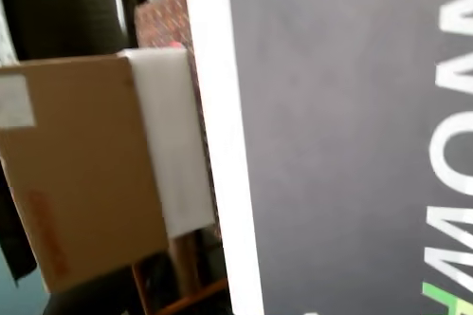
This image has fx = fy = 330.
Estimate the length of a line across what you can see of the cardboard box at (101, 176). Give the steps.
Physical size ≈ 40.0 cm
Opposite edges: (80, 58), (118, 267)
Size in pixels = √((118 - 80)² + (267 - 58)²) = 212 px
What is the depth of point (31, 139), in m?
0.533
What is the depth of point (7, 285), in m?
2.335
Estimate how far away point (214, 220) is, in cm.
79.2
